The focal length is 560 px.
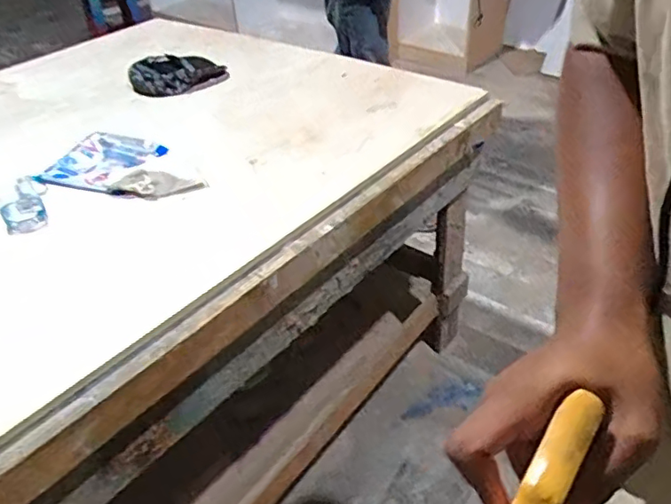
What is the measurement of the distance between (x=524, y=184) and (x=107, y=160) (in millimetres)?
1620

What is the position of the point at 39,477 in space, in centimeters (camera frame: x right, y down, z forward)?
(-31.5, 24.1, 59.3)

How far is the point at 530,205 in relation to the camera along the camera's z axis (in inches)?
80.86

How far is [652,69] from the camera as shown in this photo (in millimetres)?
268

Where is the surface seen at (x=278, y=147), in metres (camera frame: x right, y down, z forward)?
(-0.110, -0.201, 1.073)

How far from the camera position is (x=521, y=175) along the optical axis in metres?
2.183

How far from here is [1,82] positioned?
1335 millimetres

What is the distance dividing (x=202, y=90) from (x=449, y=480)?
3.418ft

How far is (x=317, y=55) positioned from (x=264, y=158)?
1.555 feet

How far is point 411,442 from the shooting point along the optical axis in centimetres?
136.8

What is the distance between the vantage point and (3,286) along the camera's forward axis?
853mm

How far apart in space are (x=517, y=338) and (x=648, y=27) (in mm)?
1441

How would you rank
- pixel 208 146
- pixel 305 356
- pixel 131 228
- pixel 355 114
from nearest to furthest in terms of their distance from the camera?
pixel 131 228 < pixel 208 146 < pixel 355 114 < pixel 305 356

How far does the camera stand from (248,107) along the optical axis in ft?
3.886

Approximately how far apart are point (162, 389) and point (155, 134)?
55.0 cm

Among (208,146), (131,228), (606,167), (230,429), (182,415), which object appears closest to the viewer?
(606,167)

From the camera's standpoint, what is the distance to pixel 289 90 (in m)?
1.239

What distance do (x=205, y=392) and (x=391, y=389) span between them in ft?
2.504

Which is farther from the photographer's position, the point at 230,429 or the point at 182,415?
the point at 230,429

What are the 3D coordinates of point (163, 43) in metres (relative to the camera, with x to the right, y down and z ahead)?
(-0.441, -0.537, 1.431)

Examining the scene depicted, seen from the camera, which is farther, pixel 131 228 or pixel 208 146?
pixel 208 146

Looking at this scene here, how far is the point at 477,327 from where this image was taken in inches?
64.04
